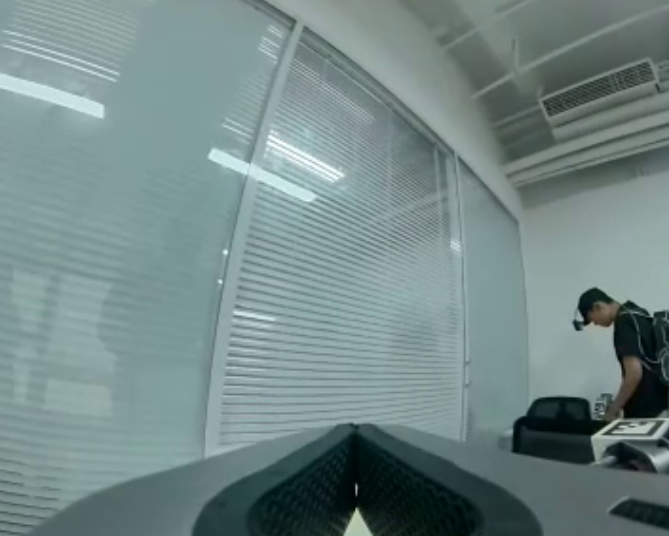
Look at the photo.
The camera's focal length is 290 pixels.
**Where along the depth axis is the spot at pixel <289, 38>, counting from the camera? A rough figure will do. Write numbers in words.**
three feet

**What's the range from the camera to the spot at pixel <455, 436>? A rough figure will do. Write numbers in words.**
three feet

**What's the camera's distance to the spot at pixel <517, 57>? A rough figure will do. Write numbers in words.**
five feet

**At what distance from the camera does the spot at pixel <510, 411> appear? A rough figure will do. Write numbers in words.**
five feet

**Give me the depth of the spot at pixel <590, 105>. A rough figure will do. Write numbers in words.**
five feet

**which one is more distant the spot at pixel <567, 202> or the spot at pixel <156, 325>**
the spot at pixel <567, 202>

